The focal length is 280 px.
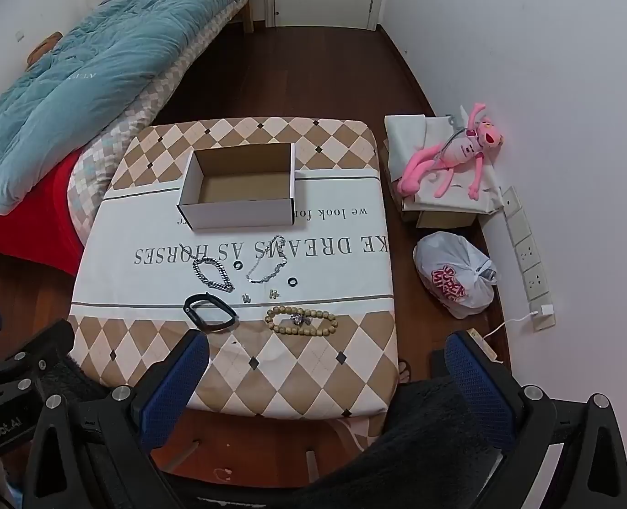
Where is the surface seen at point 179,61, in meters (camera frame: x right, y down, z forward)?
(-0.483, -0.676, 0.737)

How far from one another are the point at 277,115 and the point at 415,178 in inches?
32.11

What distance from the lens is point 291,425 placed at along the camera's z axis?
0.688 m

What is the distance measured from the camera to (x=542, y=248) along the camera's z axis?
58.1cm

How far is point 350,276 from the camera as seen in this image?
1.380ft

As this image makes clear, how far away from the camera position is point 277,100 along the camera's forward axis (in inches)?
50.56

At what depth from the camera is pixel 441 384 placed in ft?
1.154

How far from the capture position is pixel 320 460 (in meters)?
0.643

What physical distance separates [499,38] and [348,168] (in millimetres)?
771

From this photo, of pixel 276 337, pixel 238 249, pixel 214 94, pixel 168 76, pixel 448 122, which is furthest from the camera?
pixel 214 94

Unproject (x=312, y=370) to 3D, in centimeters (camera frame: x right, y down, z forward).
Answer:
(-0.3, 15.8, 36.1)

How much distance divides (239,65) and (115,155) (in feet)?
4.357

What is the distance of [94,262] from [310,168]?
0.451 m

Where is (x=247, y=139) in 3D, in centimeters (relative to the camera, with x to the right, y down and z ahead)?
(-13.9, -23.7, 54.0)

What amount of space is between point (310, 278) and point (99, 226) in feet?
1.433

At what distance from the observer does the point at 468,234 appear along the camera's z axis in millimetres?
914

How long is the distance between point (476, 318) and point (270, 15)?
2.527m

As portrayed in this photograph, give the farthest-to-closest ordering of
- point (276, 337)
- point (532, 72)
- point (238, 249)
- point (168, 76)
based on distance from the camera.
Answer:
1. point (168, 76)
2. point (532, 72)
3. point (238, 249)
4. point (276, 337)

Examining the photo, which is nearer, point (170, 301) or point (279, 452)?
point (170, 301)

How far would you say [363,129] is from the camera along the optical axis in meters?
0.565

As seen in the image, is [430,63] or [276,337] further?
[430,63]

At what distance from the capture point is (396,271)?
2.993ft

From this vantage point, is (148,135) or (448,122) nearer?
(148,135)
